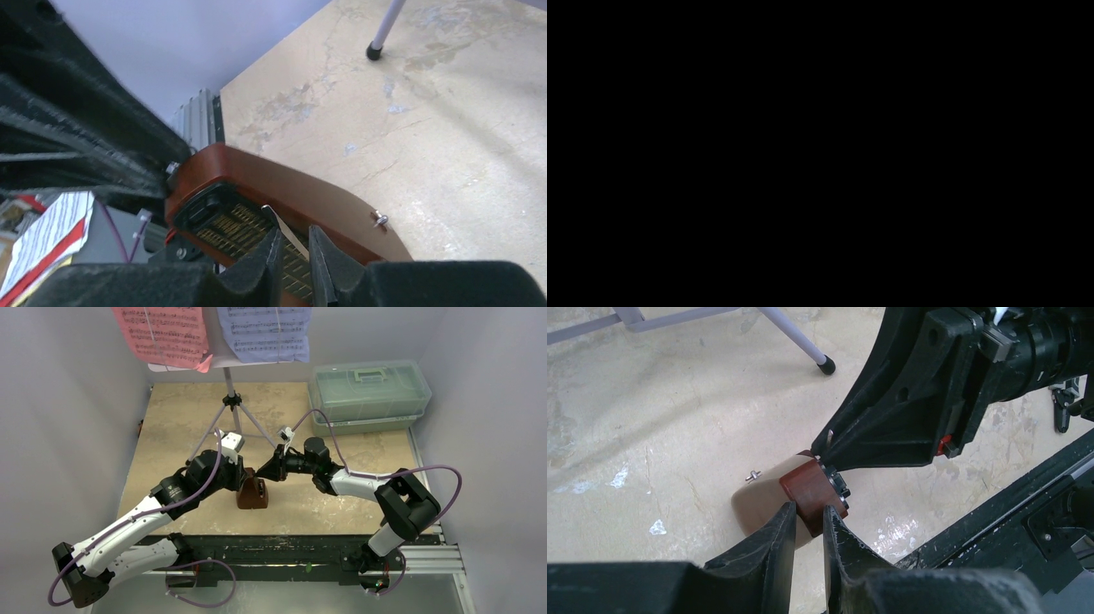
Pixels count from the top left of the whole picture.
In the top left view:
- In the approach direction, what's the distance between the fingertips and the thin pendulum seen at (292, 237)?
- 0.6 centimeters
